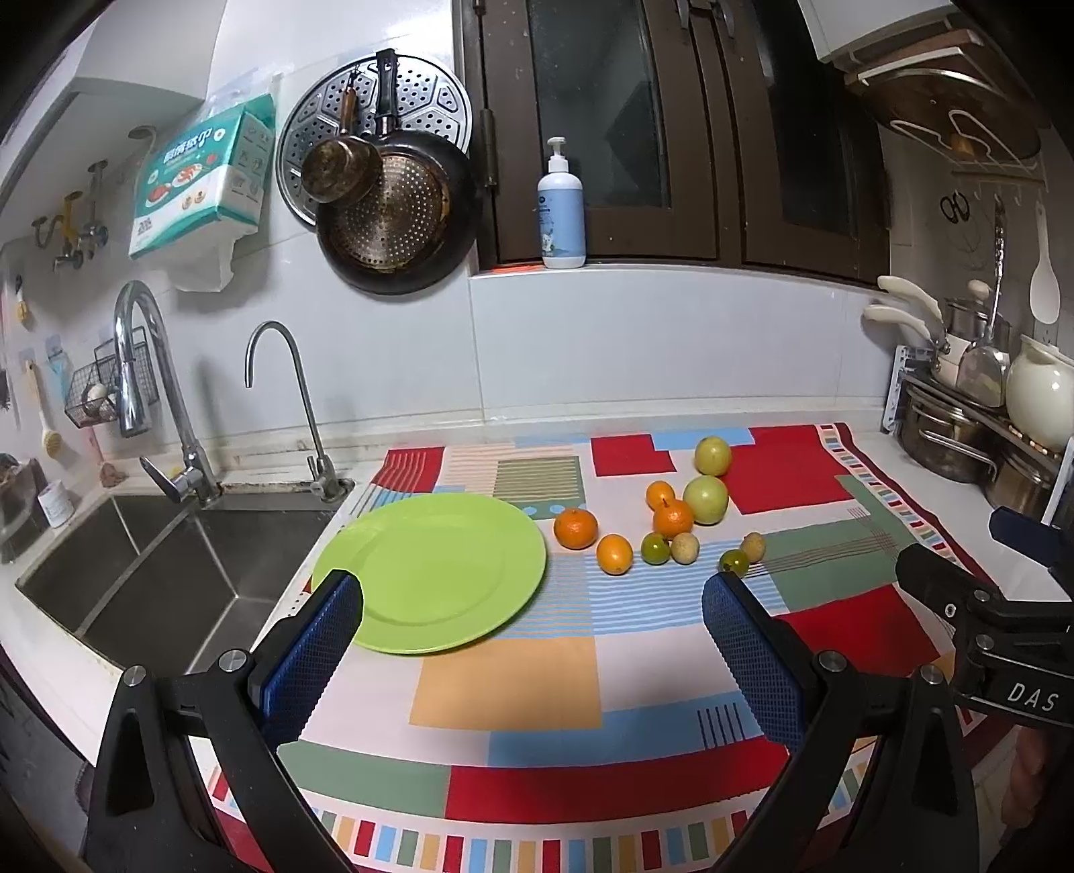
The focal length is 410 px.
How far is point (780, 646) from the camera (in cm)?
6.9
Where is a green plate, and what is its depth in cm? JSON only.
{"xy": [445, 568], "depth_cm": 36.8}
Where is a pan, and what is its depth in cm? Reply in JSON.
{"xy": [411, 228], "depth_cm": 43.0}
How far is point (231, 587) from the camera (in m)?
0.583
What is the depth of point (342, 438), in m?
0.593
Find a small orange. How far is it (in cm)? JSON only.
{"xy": [576, 526], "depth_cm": 37.8}
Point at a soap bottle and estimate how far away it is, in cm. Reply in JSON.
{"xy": [561, 207], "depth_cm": 46.3}
